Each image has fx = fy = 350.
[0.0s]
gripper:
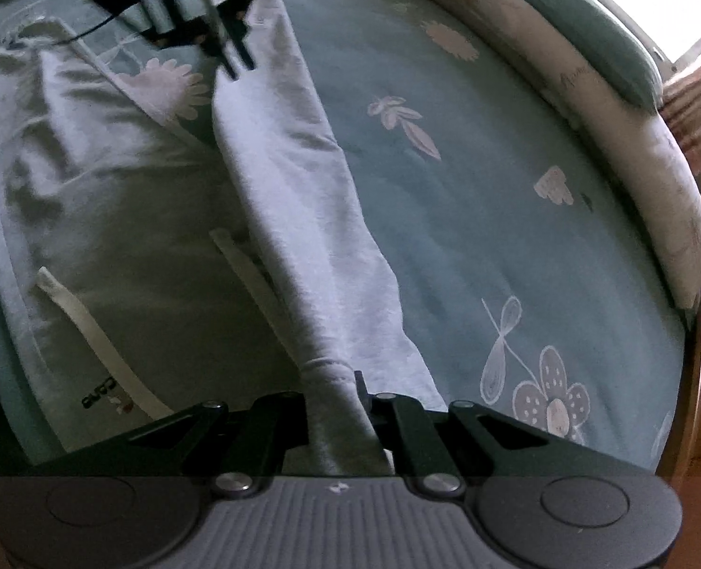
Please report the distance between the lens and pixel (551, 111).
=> Depth: 59.7 cm.
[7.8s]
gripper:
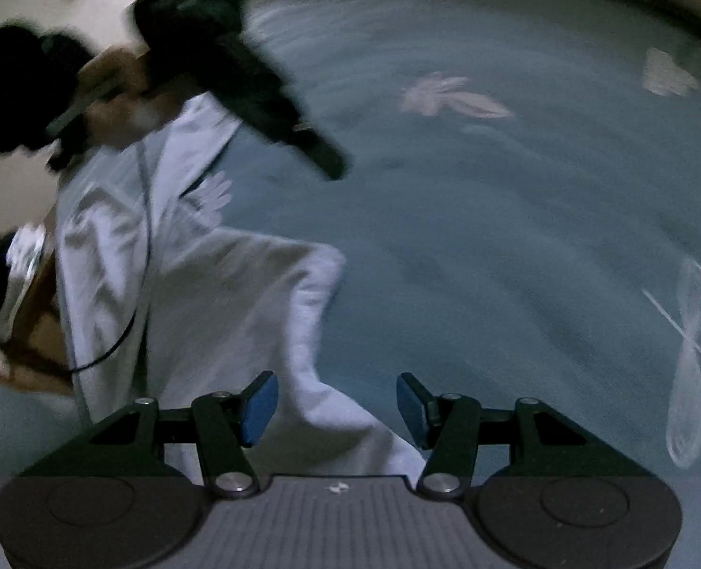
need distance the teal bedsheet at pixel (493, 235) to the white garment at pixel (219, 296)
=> About 21.0 cm.
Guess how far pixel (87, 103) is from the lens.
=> Estimated at 15.1 cm.
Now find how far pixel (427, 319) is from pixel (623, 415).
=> Best guess: 13.4 cm.
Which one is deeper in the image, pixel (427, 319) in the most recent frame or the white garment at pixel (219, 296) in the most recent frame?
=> Farther: the white garment at pixel (219, 296) in the most recent frame
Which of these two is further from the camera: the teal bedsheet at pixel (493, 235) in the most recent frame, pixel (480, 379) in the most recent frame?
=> It would be the teal bedsheet at pixel (493, 235) in the most recent frame.
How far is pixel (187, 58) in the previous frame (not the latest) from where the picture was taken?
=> Somewhere near 32.7 cm.
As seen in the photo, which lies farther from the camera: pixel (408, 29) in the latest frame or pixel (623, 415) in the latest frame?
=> Pixel (408, 29) in the latest frame is the more distant one.
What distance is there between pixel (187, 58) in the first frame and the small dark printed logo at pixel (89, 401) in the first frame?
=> They're about 38.5 cm apart.
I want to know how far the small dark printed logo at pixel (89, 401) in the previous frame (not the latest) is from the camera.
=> It's roughly 18.0 cm from the lens.
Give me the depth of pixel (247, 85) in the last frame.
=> Looks like 16.1 cm.
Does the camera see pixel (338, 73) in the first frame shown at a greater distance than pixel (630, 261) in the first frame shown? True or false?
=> false
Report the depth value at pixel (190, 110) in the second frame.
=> It's about 46.4 cm away.
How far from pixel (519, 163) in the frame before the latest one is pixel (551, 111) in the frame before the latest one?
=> Estimated: 30.2 cm.
